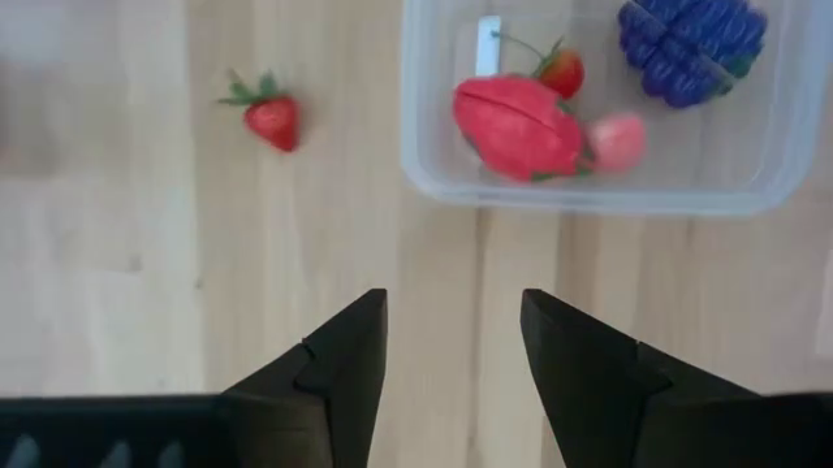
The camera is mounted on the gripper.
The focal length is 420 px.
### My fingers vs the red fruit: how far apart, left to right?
right 3.5 centimetres

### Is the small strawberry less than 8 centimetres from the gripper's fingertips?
no

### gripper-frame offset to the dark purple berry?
right 10.6 centimetres, up 7.1 centimetres, forward 10.0 centimetres

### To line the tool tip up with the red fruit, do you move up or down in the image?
up

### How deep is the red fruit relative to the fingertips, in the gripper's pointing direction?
10.5 centimetres

